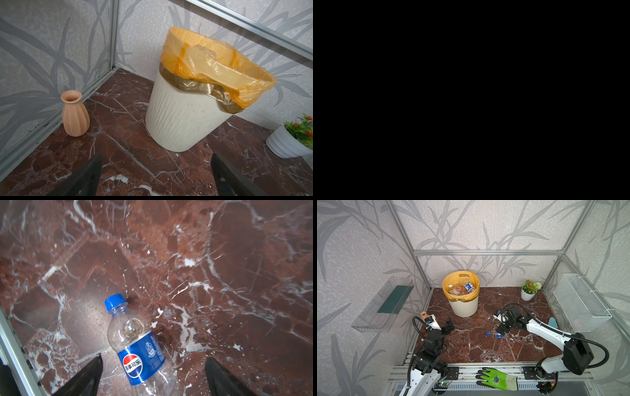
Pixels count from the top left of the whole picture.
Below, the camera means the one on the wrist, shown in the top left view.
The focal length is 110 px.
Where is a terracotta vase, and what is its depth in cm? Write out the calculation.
Location: (75, 117)
Endpoints: (68, 90), (80, 135)
Apparent size = sqrt((80 - 68)**2 + (135 - 90)**2) = 47 px
True size ~ 12.3 cm
Distance = focal length * true size / apparent size = 110 * 12.3 / 47 = 28.8 cm
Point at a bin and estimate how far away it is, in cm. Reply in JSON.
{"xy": [177, 118], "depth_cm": 27.5}
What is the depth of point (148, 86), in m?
0.592
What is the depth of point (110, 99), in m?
0.448
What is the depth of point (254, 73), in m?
0.298
